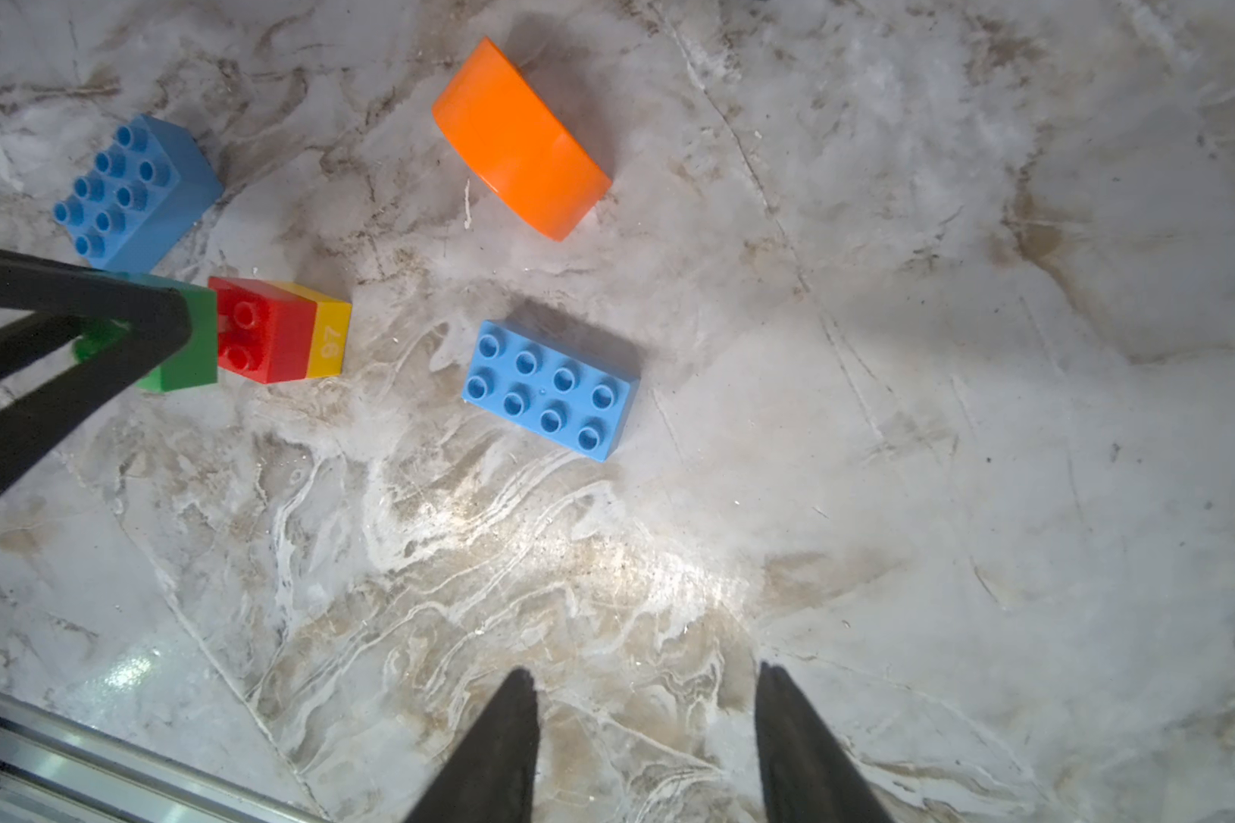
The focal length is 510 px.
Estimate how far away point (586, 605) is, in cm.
23.0
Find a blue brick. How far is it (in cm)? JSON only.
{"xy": [148, 190], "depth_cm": 22.0}
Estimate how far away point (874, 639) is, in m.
0.209
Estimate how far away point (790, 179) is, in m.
0.190
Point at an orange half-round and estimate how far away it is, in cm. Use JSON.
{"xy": [502, 130], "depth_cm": 17.1}
